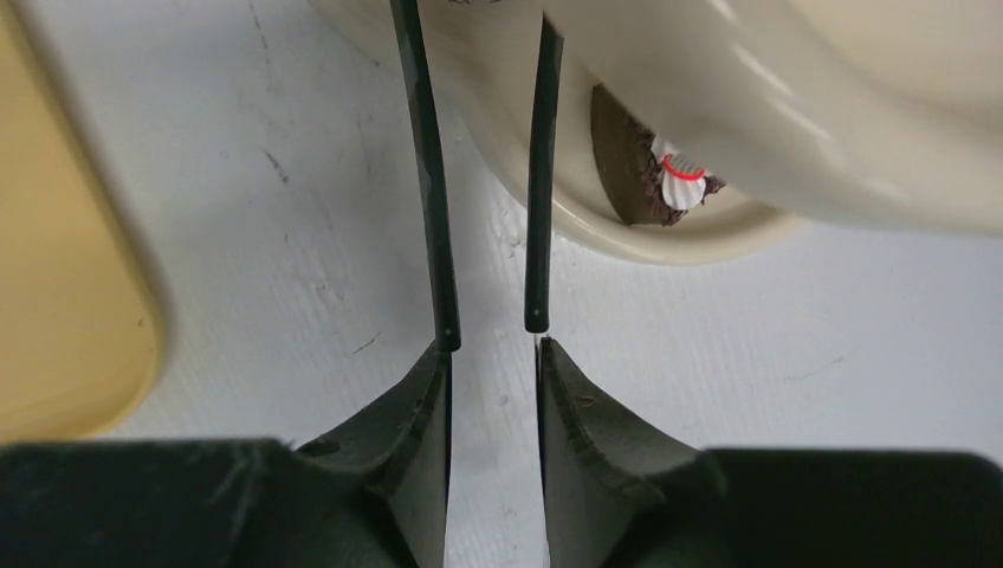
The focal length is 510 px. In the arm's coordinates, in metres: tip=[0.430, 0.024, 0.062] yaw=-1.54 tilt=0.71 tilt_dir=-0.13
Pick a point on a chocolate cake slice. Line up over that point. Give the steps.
Chocolate cake slice: at (632, 172)
Where the gripper would land: (482, 315)
Error right in the image: about 0.045 m
Error up in the image: about 0.052 m
Image right, in the arm's axes = (cos(yaw), sin(yaw)) = (cos(-1.54), sin(-1.54)) = (0.031, -1.000)
Image up, in the arm's axes = (-sin(yaw), cos(yaw)) = (1.000, 0.031)
Move = error right * image right + error up * image up = 0.045 * (0.031, -1.000) + 0.052 * (1.000, 0.031) = (0.053, -0.043) m
New position = tip + move = (0.430, 0.024) + (0.053, -0.043) = (0.483, -0.019) m
Length of the move = sqrt(0.053^2 + (-0.043)^2) = 0.068 m
Lined up to begin with (within 0.02 m)? 0.068 >= 0.02, so no
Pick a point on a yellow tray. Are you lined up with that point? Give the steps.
Yellow tray: at (82, 331)
Where the gripper would land: (482, 315)
Error right in the image: about -0.134 m
Error up in the image: about 0.000 m
Image right, in the arm's axes = (cos(yaw), sin(yaw)) = (cos(-1.54), sin(-1.54)) = (0.031, -1.000)
Image up, in the arm's axes = (-sin(yaw), cos(yaw)) = (1.000, 0.031)
Move = error right * image right + error up * image up = -0.134 * (0.031, -1.000) + 0.000 * (1.000, 0.031) = (-0.004, 0.134) m
New position = tip + move = (0.430, 0.024) + (-0.004, 0.134) = (0.426, 0.158) m
Length of the move = sqrt((-0.004)^2 + 0.134^2) = 0.134 m
Lined up (within 0.02 m)? 0.134 >= 0.02, so no
